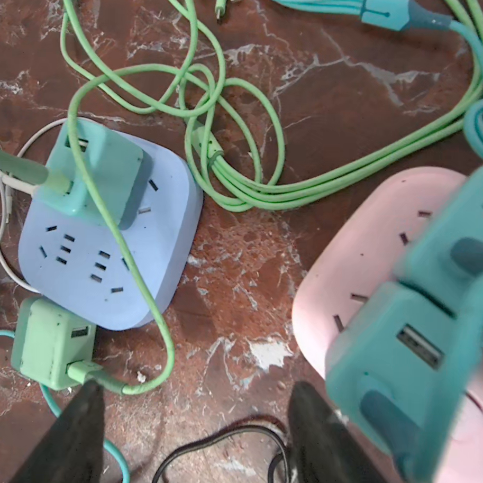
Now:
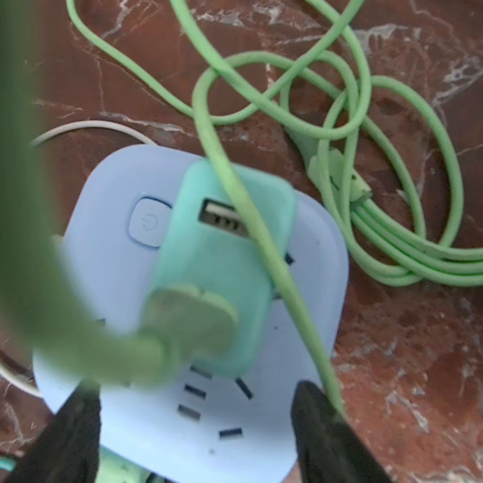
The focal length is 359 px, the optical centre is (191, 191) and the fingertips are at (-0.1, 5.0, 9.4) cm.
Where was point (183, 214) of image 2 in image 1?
[63, 142]
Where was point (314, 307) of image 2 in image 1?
[165, 213]
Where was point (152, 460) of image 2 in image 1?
[75, 307]
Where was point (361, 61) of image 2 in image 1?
[217, 68]
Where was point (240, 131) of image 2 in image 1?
[158, 119]
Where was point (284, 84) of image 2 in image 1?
[177, 85]
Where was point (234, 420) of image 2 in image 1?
[120, 283]
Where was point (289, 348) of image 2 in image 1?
[151, 240]
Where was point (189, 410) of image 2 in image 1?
[96, 277]
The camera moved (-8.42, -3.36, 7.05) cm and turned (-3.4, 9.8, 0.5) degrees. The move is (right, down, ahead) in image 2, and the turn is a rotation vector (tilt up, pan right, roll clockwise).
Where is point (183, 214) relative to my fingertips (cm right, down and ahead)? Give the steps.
In image 1: (63, 142)
Lens distortion: small
With the camera's turn undone = (63, 142) rotated by (3.4, -9.8, -0.5) degrees = (-14, 117)
Shift in x = -14 - 183 = -197 px
Pixels from centre = -14 - 191 = -205 px
Depth = (focal length · move right - pixels from centre · move ahead) / shift = (359 · (-8.42) - (-205) · 7.05) / (-197) = (-3022.78 - (-1445.25)) / (-197) = -1577.53 / (-197) = 8.0 cm
Right of the camera = (x - centre x) · depth / focal length = (183 - 191) · 8.0 / 359 = -0.2 cm
Down from the camera = (y - centre y) · depth / focal length = (214 - 191) · 8.0 / 359 = 0.5 cm
Offset = (right, down, depth) - fingertips = (-0.2, 0.5, 8.0) - (-0.1, 5.0, 9.4) = (-0.1, -4.5, -1.4) cm
Would the fingertips close on that exact spot? no
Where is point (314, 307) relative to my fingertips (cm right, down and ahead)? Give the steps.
In image 1: (165, 213)
Lens distortion: small
With the camera's turn undone = (165, 213) rotated by (3.4, -9.8, -0.5) degrees = (102, 192)
Shift in x = 102 - 314 = -212 px
Pixels from centre = 102 - 191 = -89 px
Depth = (focal length · move right - pixels from centre · move ahead) / shift = (359 · (-8.42) - (-89) · 7.05) / (-212) = (-3022.78 - (-627.45)) / (-212) = -2395.33 / (-212) = 11.3 cm
Right of the camera ≈ 3.9 cm
Down from the camera ≈ 3.4 cm
Offset = (right, down, depth) - fingertips = (3.9, 3.4, 11.3) - (-0.1, 5.0, 9.4) = (4.0, -1.6, 1.9) cm
Would the fingertips close on that exact spot? no
